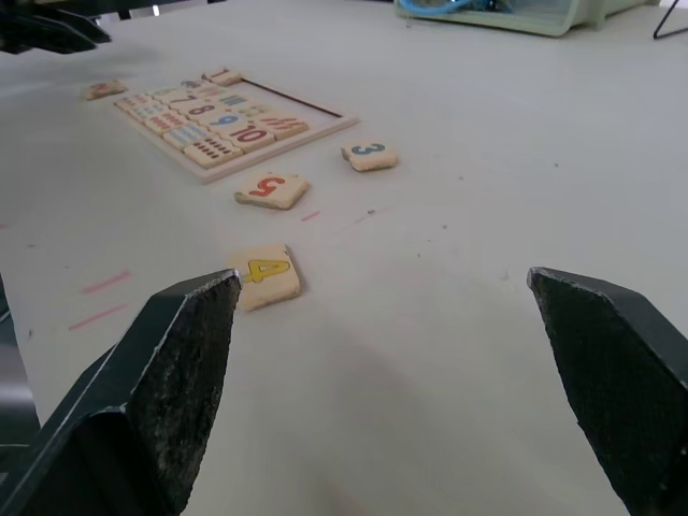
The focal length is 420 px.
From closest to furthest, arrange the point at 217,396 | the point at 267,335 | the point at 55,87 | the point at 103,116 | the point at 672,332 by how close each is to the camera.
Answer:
the point at 672,332 < the point at 217,396 < the point at 267,335 < the point at 103,116 < the point at 55,87

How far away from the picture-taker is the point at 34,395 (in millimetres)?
142

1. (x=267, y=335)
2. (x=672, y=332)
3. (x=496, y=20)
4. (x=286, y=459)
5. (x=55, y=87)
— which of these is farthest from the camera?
(x=496, y=20)

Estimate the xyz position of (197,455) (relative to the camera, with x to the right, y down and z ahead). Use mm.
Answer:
(-25, 35, 73)

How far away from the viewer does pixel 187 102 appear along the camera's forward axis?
35.2 centimetres

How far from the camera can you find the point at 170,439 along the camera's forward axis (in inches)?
2.51

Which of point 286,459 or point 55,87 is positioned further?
point 55,87

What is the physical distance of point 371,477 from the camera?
0.113 m

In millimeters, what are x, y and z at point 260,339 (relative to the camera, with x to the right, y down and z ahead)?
(-30, 30, 154)

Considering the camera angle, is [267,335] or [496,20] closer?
[267,335]

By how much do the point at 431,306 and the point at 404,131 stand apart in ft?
0.544

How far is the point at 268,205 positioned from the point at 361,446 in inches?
5.53

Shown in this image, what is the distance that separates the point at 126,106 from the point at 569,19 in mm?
450

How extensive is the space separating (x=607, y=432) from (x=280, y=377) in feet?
0.314

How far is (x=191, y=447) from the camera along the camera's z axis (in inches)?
2.80

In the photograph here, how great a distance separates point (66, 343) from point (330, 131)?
0.208 meters

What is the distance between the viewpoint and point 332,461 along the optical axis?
0.384ft

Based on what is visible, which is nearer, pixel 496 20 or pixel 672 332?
pixel 672 332

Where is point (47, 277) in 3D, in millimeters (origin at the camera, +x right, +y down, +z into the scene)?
(-135, 9, 191)

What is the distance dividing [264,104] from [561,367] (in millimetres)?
307

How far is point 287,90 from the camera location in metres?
0.368

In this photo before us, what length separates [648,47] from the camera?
406 mm

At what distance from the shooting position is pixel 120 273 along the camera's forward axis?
18.9 cm
